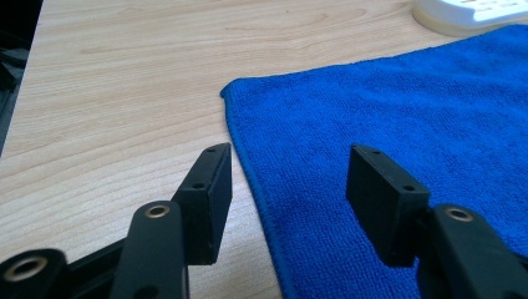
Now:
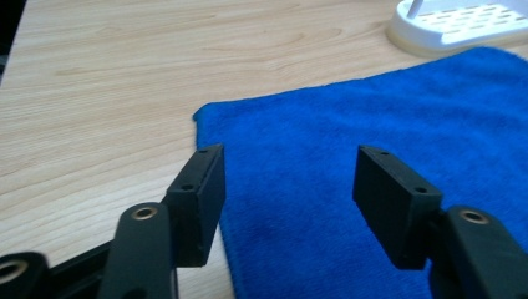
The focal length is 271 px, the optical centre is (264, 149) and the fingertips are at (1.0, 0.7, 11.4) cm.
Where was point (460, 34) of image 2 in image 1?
[492, 11]
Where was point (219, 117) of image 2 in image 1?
[248, 92]
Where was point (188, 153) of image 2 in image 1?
[217, 129]
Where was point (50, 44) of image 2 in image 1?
[73, 24]
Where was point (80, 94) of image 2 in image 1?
[106, 71]
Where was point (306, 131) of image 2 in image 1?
[337, 107]
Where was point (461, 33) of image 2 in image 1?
[493, 10]
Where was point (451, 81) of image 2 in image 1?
[484, 59]
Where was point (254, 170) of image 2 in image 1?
[287, 144]
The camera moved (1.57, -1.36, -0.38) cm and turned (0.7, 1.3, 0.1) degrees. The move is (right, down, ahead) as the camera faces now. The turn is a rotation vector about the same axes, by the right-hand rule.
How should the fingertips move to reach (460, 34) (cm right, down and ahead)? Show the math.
Match in image 1: (492, 11)
Lens distortion: small
Corrected for the turn = (492, 11) rotated by (-0.7, -1.3, -0.1) degrees = (480, 17)
Shift in x = 480 − 460 = 20 px
Pixels from centre = 480 − 264 = 216 px
Depth = (focal length × move right − pixels from centre × move ahead) ÷ shift = (271 × 1.57 − 216 × (-0.38)) ÷ 20 = (425.47 − (-82.08)) ÷ 20 = 507.55 ÷ 20 = 25.4 cm
Right of the camera ≈ 18.6 cm
Down from the camera ≈ -11.0 cm
Offset = (right, down, depth) − fingertips = (18.6, -11.0, 25.4) − (1.0, 0.7, 11.4) = (17.6, -11.7, 14.0) cm
Between the fingers? no
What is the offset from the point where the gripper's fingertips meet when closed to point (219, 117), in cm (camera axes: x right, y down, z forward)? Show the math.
Match in image 1: (248, 92)
Lens distortion: small
Corrected for the turn = (248, 92) rotated by (-0.7, -1.3, -0.1) degrees = (242, 95)
Shift in x = 242 − 219 = 23 px
Pixels from centre = 242 − 264 = -22 px
Depth = (focal length × move right − pixels from centre × move ahead) ÷ shift = (271 × 1.57 − (-22) × (-0.38)) ÷ 23 = (425.47 − 8.36) ÷ 23 = 417.11 ÷ 23 = 18.1 cm
Right of the camera = (x − centre x) × depth ÷ focal length = (219 − 264) × 18.1 ÷ 271 = -3.0 cm
Down from the camera = (y − centre y) × depth ÷ focal length = (117 − 149) × 18.1 ÷ 271 = -2.1 cm
Offset = (right, down, depth) − fingertips = (-3.0, -2.1, 18.1) − (1.0, 0.7, 11.4) = (-4.0, -2.8, 6.7) cm
Between the fingers? no
